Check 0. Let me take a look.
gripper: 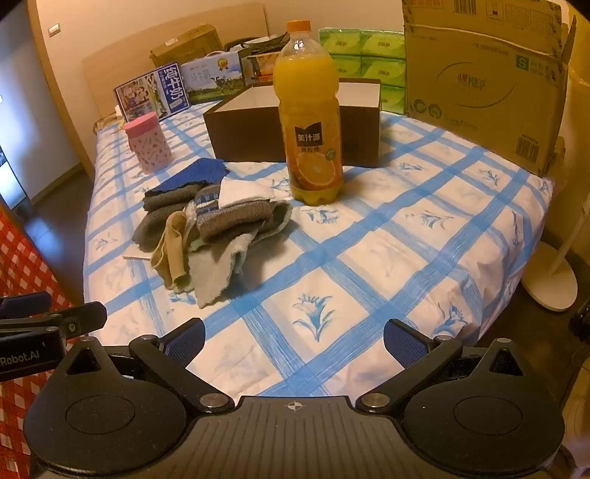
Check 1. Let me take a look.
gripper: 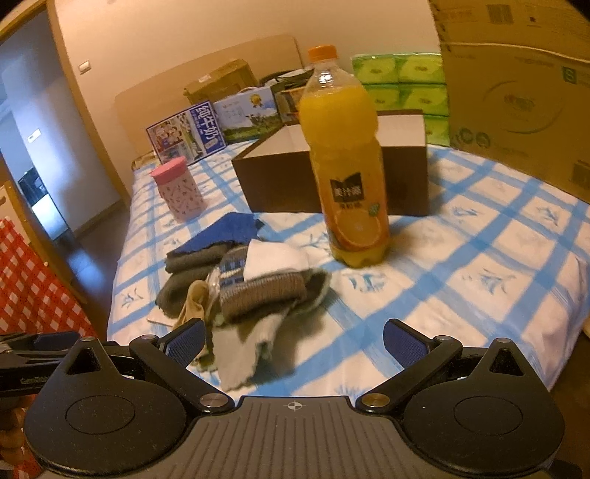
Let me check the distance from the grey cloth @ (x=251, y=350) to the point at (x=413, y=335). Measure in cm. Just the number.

19

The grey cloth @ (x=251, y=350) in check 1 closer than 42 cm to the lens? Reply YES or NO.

YES

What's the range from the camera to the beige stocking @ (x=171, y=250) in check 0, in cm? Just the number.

33

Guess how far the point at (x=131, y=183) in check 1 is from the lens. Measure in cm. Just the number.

163

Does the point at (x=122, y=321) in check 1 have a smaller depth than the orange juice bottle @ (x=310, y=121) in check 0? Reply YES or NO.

NO

